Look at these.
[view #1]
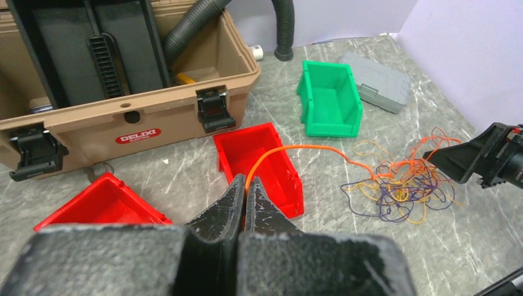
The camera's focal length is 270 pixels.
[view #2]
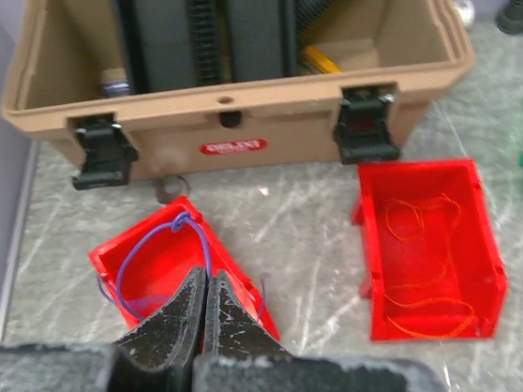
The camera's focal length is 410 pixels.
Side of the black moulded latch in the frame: left.
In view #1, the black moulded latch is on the left.
